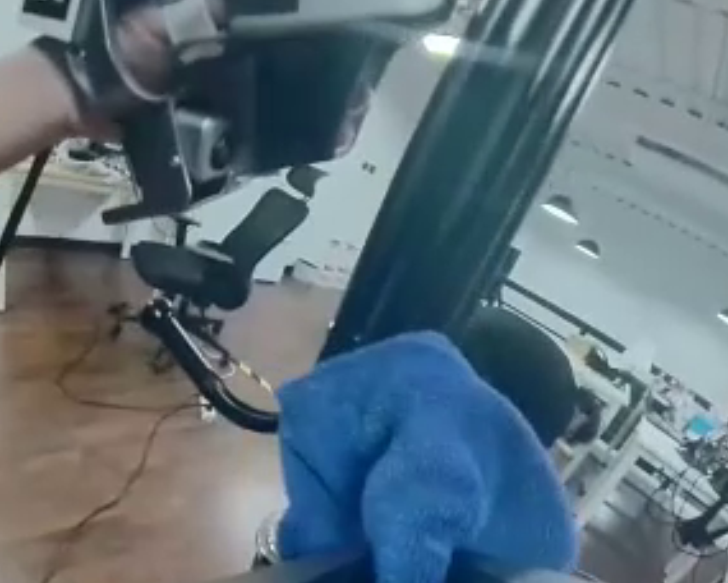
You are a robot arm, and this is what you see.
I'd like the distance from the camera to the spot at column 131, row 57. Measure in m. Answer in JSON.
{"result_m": 0.138}

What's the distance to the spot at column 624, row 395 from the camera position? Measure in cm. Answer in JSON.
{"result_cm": 201.2}

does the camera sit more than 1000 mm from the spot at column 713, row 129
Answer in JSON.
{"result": true}

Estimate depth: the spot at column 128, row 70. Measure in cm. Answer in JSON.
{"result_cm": 13.9}

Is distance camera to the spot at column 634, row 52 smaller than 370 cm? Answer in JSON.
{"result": true}

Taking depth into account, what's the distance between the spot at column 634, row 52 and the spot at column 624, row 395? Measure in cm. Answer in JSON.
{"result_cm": 253.4}

